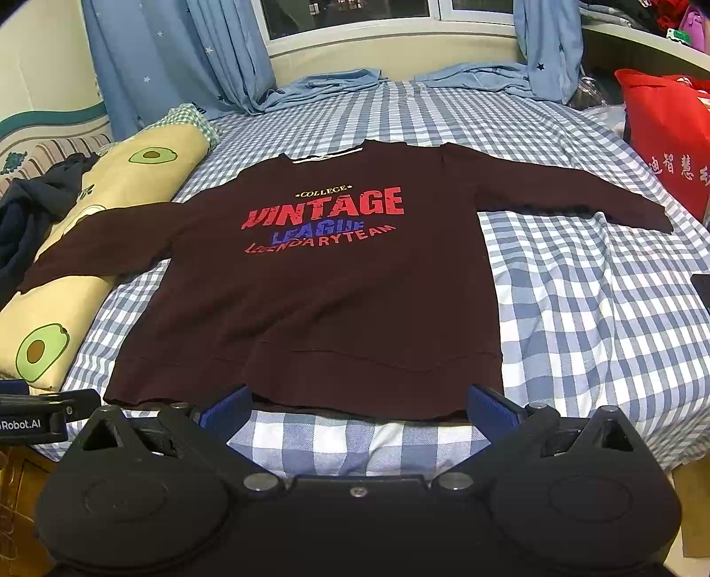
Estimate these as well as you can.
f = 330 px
Checking the spot at x=534, y=432 against the spot at x=571, y=248, the one with less depth is the spot at x=534, y=432.
Along the camera's viewing axis, the spot at x=366, y=164 is 64.6 cm out.
Seen from the camera, the spot at x=223, y=92 lies at a depth of 119.1 cm.
The scene depth at the spot at x=390, y=77 is 123.1 cm.
